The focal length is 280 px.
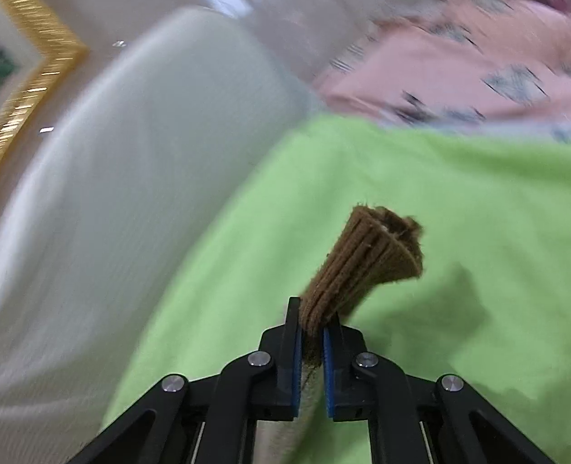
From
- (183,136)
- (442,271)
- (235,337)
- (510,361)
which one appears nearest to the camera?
(510,361)

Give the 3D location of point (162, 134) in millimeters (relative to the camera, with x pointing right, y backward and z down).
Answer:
(-196, -395, -152)

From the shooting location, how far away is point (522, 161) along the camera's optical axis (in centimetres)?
18.6

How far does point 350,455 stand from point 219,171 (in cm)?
42.5

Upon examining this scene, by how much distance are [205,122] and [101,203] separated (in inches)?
8.29

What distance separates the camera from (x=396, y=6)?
904 millimetres

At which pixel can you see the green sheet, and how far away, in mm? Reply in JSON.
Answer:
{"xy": [516, 251], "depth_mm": 160}

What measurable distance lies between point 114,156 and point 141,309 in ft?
0.81

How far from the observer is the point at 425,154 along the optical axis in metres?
0.27

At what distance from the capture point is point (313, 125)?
0.46 metres

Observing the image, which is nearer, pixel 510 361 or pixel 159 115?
pixel 510 361

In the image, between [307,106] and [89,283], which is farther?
[307,106]

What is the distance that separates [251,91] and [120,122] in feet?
0.75

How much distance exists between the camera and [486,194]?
0.20 meters

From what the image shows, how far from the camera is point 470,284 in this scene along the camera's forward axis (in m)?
0.17

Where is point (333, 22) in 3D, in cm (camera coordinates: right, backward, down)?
(15.0, -78.8, -74.6)

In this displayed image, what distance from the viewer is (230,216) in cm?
44.5

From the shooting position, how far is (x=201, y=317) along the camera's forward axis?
1.178 ft
